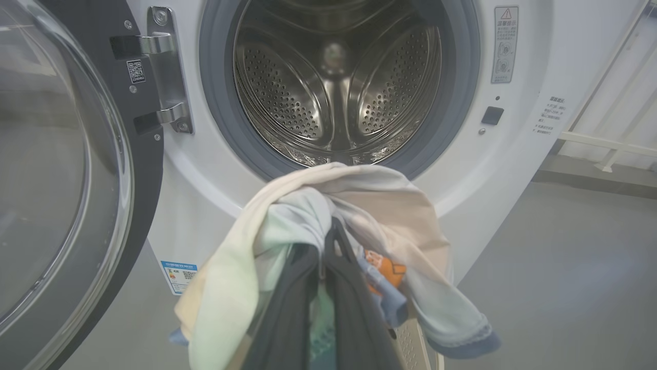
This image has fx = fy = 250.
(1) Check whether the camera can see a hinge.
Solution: yes
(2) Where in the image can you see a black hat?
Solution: not found
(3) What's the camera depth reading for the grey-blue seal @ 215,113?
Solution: roughly 12.6 inches
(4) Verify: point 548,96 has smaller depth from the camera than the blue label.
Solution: yes
